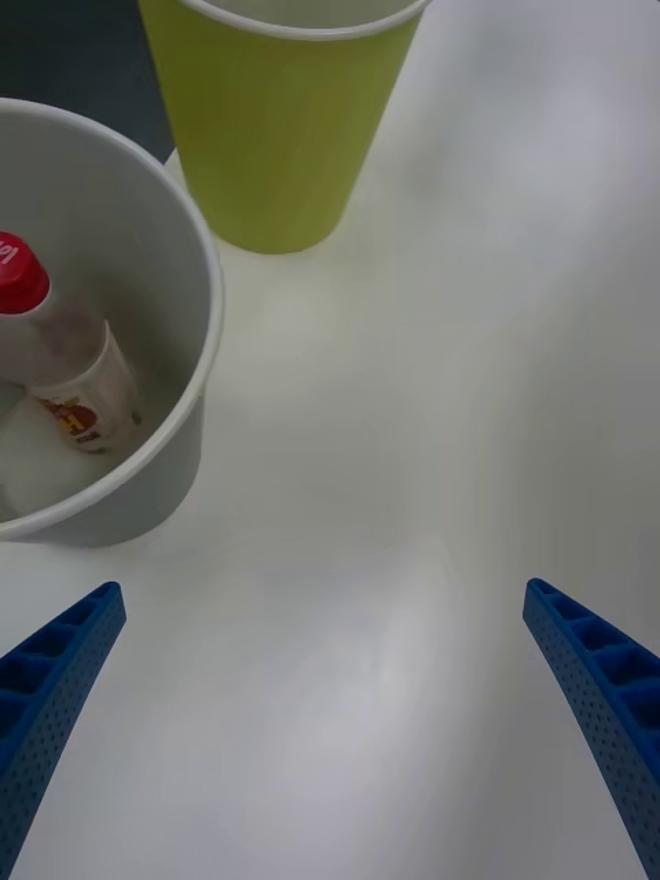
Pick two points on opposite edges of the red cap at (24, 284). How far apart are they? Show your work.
Physical size: about 3.1 cm
Edges: (24, 244), (24, 311)
Size in pixels = 311 - 244 = 67 px
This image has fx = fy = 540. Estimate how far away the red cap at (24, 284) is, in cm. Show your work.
Distance from the camera = focal length * physical size / size in pixels = 540 * 3.1 / 67 = 25.0 cm
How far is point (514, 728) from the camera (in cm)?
41.8
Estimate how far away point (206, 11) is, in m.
0.288
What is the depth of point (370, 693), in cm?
41.0
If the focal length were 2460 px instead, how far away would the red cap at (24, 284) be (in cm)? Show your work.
Distance from the camera = focal length * physical size / size in pixels = 2460 * 3.1 / 67 = 113.8 cm
